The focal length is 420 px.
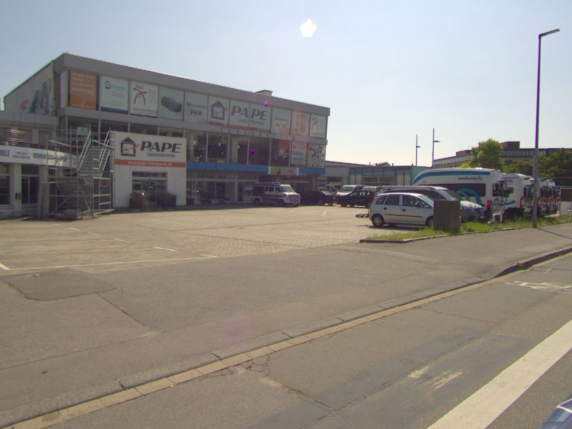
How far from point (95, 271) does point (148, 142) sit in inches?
1005

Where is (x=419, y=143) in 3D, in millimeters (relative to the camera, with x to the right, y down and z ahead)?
(18841, -9929, 62416)

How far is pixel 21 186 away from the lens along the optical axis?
22688 millimetres

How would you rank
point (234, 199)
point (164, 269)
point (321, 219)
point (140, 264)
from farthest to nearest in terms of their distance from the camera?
point (234, 199), point (321, 219), point (140, 264), point (164, 269)

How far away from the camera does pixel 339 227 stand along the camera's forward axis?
67.4 ft

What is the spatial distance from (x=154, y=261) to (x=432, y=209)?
13493mm

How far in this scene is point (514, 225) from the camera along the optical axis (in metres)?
20.5

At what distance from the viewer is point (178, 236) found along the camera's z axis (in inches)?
625

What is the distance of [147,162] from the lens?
31.9m

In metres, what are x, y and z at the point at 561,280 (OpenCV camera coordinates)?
(5.36, 1.25, 8.97)

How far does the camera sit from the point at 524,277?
9347 millimetres

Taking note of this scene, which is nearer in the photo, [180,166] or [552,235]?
[552,235]

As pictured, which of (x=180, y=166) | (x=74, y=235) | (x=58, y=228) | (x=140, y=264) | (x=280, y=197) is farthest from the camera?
(x=280, y=197)

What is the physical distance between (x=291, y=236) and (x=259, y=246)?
321 centimetres

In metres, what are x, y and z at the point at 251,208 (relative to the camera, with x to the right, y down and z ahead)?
(-3.06, -0.49, 35.84)

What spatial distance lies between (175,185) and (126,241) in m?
20.3

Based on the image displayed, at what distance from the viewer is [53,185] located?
22723mm

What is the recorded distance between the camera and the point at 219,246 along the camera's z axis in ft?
42.0

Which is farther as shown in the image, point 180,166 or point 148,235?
point 180,166

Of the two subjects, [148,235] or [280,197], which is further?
[280,197]

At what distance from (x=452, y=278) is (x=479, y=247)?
4.79 meters

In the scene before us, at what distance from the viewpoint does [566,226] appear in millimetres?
23433

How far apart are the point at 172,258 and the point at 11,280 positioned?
3.75 metres
